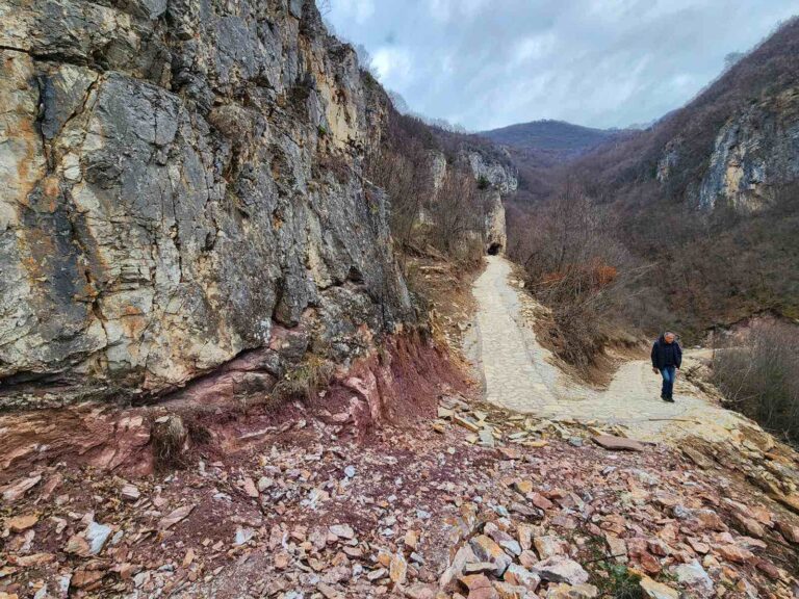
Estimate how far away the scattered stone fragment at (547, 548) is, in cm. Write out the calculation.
Edge pixels: (533, 546), (566, 546)
Physical span ≈ 30.0 cm
Span in pixels = 566 − 533 = 33 px
Focal length ≈ 370 px
Distance from the camera = focal length × physical span ÷ span in pixels = 370 × 30.0 ÷ 33 = 336.4 cm
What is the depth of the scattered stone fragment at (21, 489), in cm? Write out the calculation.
Edge pixels: (1, 498), (41, 477)
Physical span ≈ 34.6 cm
Span in pixels = √((41 − 1)² + (498 − 477)²) = 45 px
Distance from the camera = focal length × physical span ÷ span in pixels = 370 × 34.6 ÷ 45 = 284.5 cm
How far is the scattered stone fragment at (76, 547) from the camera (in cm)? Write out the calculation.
Edge pixels: (63, 548), (89, 548)
Physical span ≈ 18.9 cm
Span in pixels = 89 − 63 = 26 px
Distance from the camera = focal length × physical span ÷ span in pixels = 370 × 18.9 ÷ 26 = 269.0 cm
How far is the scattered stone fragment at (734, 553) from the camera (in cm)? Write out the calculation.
Edge pixels: (713, 547), (753, 557)
Physical span ≈ 37.6 cm
Span in pixels = √((753 − 713)² + (557 − 547)²) = 41 px
Distance from the camera = focal length × physical span ÷ span in pixels = 370 × 37.6 ÷ 41 = 339.3 cm
